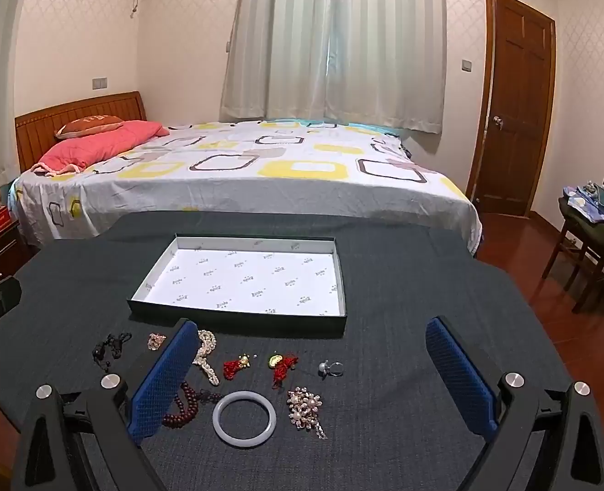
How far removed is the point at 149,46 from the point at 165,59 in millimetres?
239

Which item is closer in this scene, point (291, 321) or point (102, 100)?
point (291, 321)

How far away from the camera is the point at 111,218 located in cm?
81.9

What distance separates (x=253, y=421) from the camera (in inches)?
10.26

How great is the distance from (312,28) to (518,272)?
7.110ft

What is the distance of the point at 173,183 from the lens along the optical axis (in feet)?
2.564

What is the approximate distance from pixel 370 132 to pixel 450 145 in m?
0.757

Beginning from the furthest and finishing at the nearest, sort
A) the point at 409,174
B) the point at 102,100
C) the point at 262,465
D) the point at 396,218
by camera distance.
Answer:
the point at 102,100 → the point at 409,174 → the point at 396,218 → the point at 262,465

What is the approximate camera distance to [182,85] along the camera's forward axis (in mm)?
1917

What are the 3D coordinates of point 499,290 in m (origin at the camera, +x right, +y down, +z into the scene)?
(0.387, 0.091, 0.449)

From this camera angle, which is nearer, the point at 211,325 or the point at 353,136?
the point at 211,325

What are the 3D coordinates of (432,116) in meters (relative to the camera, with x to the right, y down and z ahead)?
(0.985, -0.983, 1.798)

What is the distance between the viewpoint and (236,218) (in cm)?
71.0

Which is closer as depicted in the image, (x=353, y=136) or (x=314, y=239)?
(x=314, y=239)

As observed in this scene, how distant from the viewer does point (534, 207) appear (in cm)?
207.9

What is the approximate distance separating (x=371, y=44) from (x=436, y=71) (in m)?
0.526

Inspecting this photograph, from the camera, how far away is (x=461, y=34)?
1.454m

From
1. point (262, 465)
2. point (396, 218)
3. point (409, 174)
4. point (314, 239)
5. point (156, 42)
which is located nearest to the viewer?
point (262, 465)

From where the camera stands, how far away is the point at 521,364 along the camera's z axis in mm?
294

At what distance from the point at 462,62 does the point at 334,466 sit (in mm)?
2457

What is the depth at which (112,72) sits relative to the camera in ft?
5.095

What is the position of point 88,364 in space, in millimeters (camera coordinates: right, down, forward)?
(-310, 170, 289)

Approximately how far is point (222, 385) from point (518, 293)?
0.556 meters
